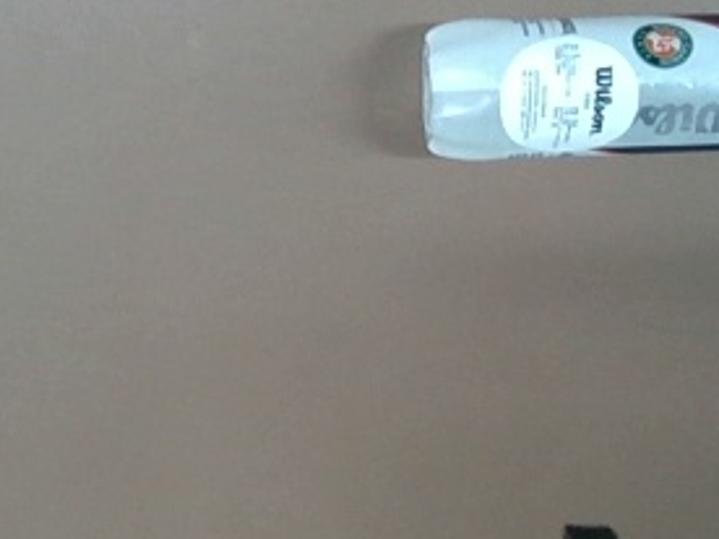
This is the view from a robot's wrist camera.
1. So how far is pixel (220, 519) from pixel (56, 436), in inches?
about 5 inches
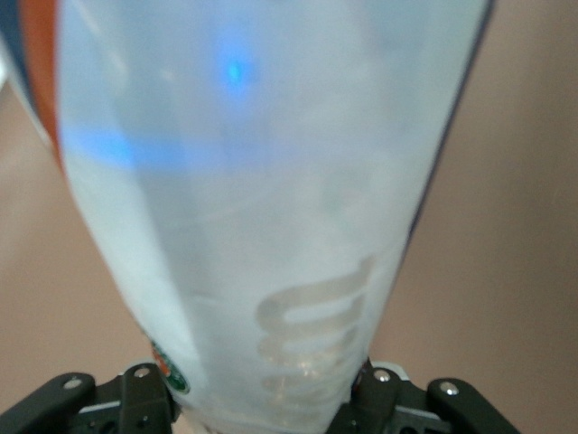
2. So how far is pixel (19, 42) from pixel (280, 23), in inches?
about 5 inches
